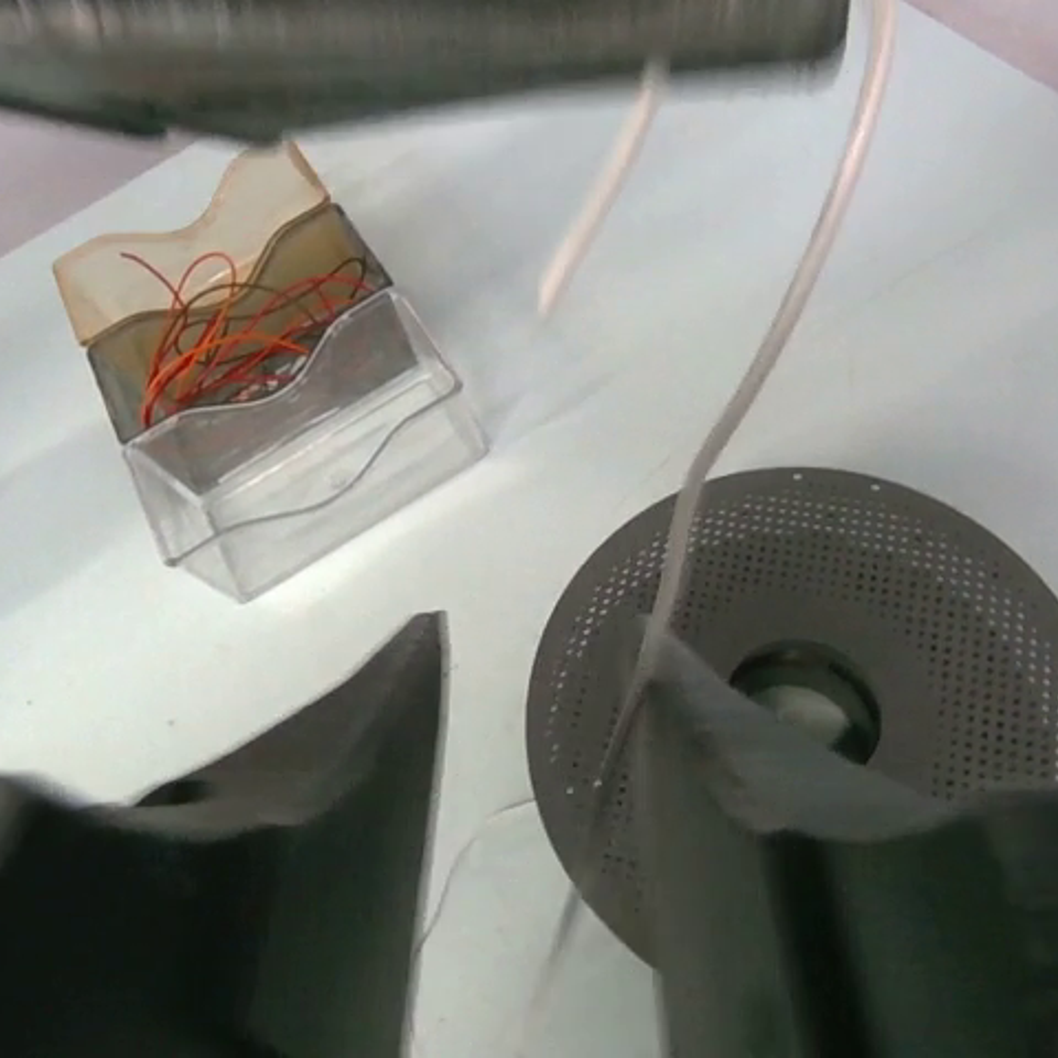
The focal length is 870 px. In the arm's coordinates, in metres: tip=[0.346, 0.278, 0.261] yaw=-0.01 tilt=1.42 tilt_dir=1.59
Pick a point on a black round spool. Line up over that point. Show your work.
Black round spool: at (834, 574)
Going straight down, the gripper lands at: (651, 862)
Gap right in the image ≈ 0.080 m
Gap up in the image ≈ 0.089 m
Image right, in the arm's axes = (cos(yaw), sin(yaw)) = (cos(-0.01), sin(-0.01)) = (1.000, -0.010)
Image up, in the arm's axes = (-sin(yaw), cos(yaw)) = (0.010, 1.000)
Move = gap right · image right + gap up · image up = 0.080 · (1.000, -0.010) + 0.089 · (0.010, 1.000) = (0.081, 0.088) m
Target = tip + move = (0.346, 0.278) + (0.081, 0.088) = (0.427, 0.366) m
Length of the move = √(0.081² + 0.088²) = 0.120 m
Lined up to begin with (within 0.02 m)? 0.120 ≥ 0.02, so no
